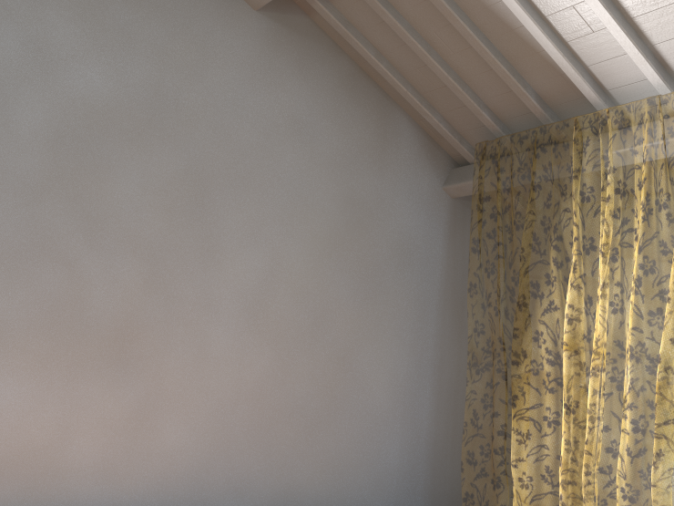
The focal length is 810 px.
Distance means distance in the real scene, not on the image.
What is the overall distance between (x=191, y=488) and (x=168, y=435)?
0.35 m

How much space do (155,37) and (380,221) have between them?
76.2 inches

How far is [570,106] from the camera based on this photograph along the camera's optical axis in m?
4.95

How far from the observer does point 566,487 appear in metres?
21.5

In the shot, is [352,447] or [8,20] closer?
[8,20]

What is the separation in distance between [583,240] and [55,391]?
1184 cm

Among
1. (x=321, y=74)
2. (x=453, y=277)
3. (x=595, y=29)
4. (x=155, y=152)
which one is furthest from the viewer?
(x=453, y=277)

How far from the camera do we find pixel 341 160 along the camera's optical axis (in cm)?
553

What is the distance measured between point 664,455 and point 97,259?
18.0 m

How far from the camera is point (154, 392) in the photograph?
4697 millimetres

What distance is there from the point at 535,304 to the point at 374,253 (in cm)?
1005

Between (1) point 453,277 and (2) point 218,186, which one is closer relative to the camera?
(2) point 218,186

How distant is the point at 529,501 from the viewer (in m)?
14.2

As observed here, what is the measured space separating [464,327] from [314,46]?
231 cm

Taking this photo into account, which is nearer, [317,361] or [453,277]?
[317,361]

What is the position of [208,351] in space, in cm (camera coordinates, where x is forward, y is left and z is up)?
(490, 77, -59)

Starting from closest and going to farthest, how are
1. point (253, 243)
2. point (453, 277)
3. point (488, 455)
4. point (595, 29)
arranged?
point (595, 29) < point (253, 243) < point (453, 277) < point (488, 455)

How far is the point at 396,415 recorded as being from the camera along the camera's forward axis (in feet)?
18.5

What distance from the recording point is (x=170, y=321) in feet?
15.7

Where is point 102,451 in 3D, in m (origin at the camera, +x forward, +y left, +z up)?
(4.51, 1.29, -1.09)

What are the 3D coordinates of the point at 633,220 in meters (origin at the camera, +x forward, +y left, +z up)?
(13.75, -5.10, 0.56)

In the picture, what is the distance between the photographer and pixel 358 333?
18.1 feet

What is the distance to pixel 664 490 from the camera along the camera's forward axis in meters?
19.0
